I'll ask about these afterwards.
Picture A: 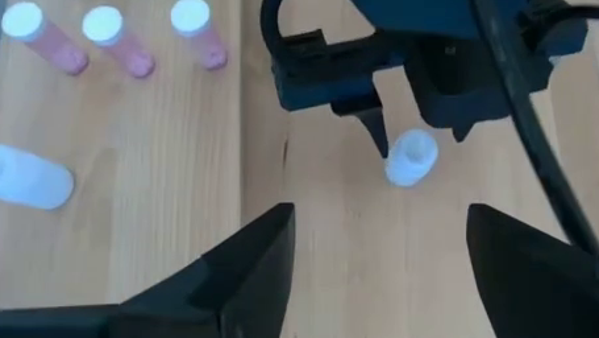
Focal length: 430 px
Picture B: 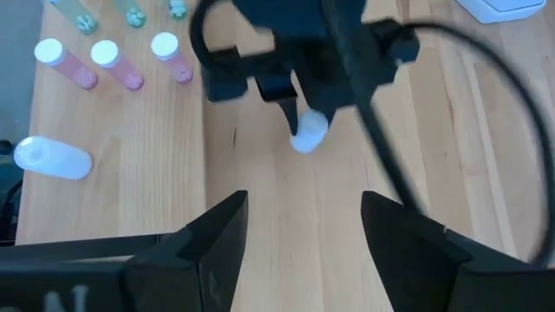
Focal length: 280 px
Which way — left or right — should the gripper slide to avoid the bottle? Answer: Right
